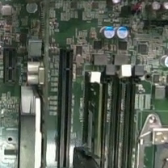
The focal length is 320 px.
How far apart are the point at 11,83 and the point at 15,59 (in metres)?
0.018

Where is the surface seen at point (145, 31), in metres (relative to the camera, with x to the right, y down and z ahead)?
(0.044, -0.040, 0.246)

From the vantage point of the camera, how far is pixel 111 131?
0.825ft

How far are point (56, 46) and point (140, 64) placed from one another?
6.4 cm

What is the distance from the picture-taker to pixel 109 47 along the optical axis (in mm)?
243

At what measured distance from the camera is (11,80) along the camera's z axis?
0.230 metres

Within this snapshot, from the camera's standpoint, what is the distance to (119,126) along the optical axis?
0.252m

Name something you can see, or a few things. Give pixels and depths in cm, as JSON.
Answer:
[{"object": "motherboard", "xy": [6, 36], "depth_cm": 22.7}]

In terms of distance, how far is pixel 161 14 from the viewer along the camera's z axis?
247 millimetres

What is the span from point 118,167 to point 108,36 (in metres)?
0.101

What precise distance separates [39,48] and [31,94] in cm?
2.6

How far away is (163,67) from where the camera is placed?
253 millimetres

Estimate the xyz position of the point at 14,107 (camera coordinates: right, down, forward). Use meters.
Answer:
(-0.052, 0.017, 0.236)

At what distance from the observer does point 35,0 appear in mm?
226

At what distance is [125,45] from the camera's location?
0.803 feet
